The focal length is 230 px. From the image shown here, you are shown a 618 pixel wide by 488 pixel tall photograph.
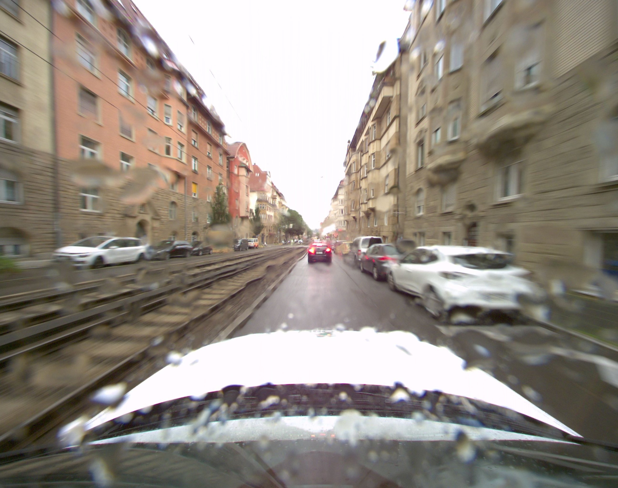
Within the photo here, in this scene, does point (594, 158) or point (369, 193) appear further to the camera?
point (369, 193)

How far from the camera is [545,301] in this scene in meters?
5.62

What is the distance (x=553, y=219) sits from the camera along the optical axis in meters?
6.74

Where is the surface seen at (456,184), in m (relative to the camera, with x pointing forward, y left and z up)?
(11.46, -7.11, 2.86)

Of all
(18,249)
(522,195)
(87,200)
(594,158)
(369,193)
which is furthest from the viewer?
(369,193)

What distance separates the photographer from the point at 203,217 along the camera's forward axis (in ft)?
107

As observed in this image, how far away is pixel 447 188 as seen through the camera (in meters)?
12.7

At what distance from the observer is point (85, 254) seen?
1146 centimetres

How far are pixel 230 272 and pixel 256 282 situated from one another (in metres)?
3.31

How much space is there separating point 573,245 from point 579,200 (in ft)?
3.90

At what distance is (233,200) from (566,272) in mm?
45078

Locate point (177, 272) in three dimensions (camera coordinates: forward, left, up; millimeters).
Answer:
(11205, 6581, -1448)

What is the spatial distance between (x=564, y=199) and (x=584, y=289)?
2456 millimetres

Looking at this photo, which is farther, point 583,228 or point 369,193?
point 369,193

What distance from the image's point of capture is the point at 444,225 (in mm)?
12583

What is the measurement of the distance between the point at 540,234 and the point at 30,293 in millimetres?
15260

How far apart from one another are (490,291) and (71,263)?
54.9ft

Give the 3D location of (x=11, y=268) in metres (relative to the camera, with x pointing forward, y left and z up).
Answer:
(8.73, 11.39, -0.96)

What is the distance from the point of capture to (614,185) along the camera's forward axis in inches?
210

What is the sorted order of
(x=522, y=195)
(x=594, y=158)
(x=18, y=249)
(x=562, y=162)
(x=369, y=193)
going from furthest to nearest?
(x=369, y=193), (x=18, y=249), (x=522, y=195), (x=562, y=162), (x=594, y=158)

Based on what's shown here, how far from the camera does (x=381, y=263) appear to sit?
8696mm

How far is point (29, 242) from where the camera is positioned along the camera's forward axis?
1325 centimetres

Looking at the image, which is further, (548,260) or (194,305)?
(548,260)
